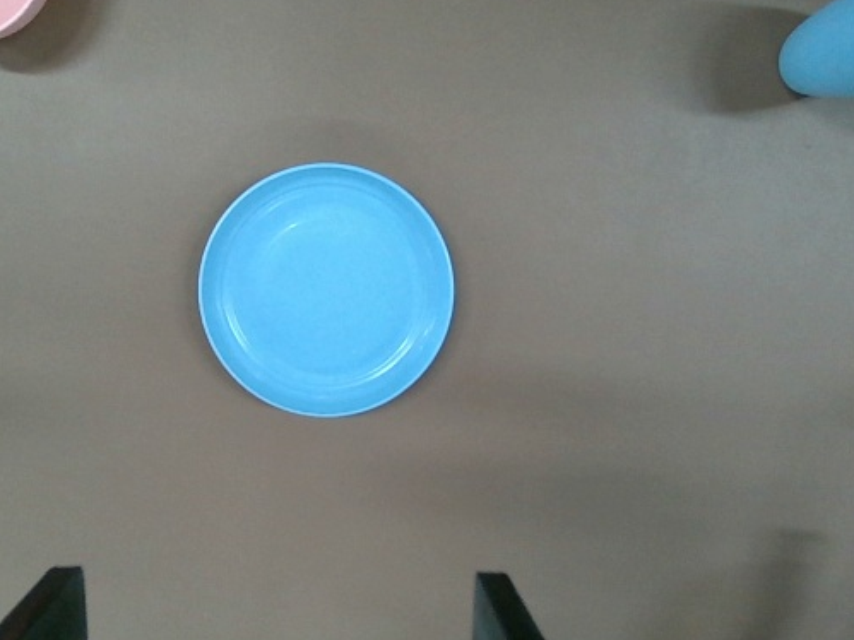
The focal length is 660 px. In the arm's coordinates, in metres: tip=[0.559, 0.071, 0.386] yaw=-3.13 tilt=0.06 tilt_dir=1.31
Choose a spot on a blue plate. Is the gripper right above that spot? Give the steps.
Blue plate: at (327, 279)
Going straight down, the gripper lands at: (319, 337)
Gap right in the picture ≈ 0.008 m
Gap up in the picture ≈ 0.047 m
Picture right, in the arm's axes = (cos(yaw), sin(yaw)) = (cos(-3.13), sin(-3.13)) = (-1.000, -0.012)
Picture up, in the arm's axes = (-sin(yaw), cos(yaw)) = (0.012, -1.000)
Move = gap right × picture right + gap up × picture up = 0.008 × (-1.000, -0.012) + 0.047 × (0.012, -1.000) = (-0.007, -0.047) m
New position = tip + move = (0.559, 0.071) + (-0.007, -0.047) = (0.552, 0.024) m
Distance to move = √((-0.007)² + (-0.047)²) = 0.048 m
Lined up (within 0.02 m)? 0.048 ≥ 0.02, so no
